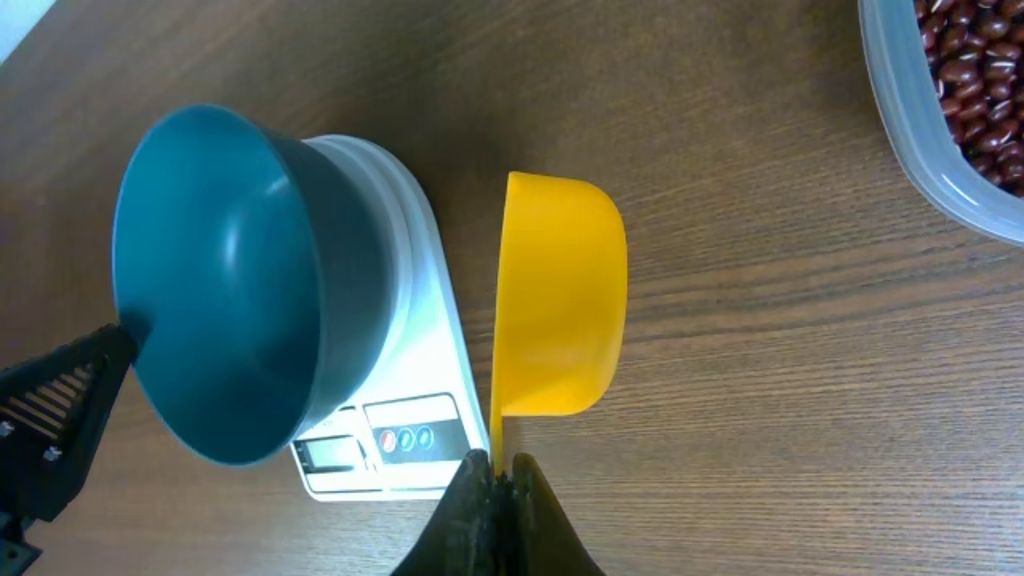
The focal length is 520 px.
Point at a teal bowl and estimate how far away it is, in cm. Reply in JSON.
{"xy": [253, 280], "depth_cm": 32.2}
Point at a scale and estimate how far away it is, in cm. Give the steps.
Position in the image: (381, 453)
Edges: (390, 156), (390, 500)
Span in the image = 500 - 156 = 344 px
True span ≈ 20.4 cm
Distance = focal length * true span / span in the image = 520 * 20.4 / 344 = 30.8 cm
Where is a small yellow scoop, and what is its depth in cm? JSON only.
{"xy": [560, 320], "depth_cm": 11.5}
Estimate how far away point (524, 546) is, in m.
0.063
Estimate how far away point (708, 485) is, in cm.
23.8
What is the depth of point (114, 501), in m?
0.525
